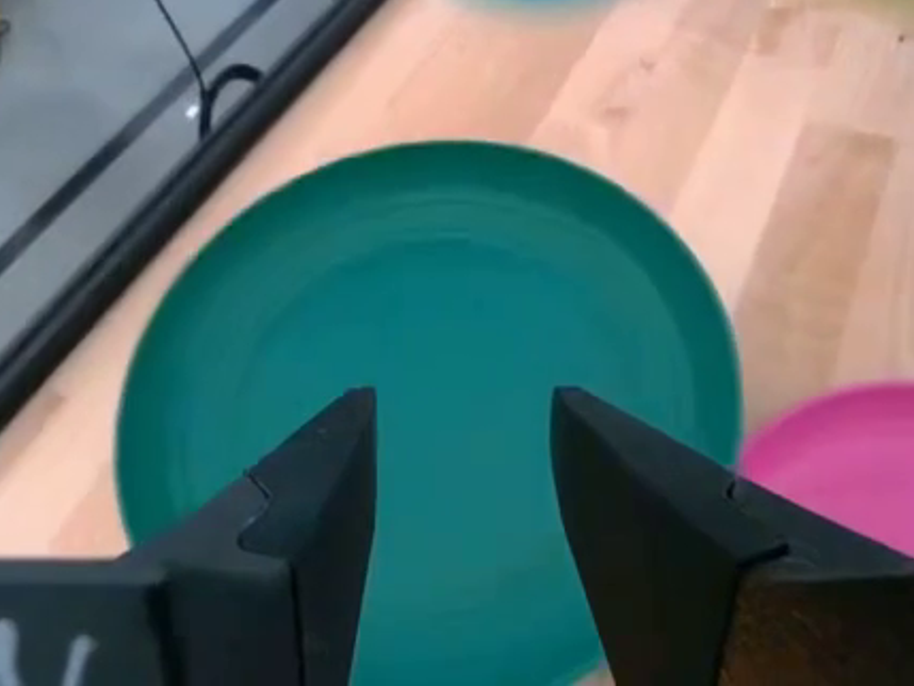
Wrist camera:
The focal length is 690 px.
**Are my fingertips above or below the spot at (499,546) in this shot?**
above

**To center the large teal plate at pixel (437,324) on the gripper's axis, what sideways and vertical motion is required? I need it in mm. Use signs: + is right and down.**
[7, 65]

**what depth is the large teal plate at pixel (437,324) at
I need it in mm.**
333

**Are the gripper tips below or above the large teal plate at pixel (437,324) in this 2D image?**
below

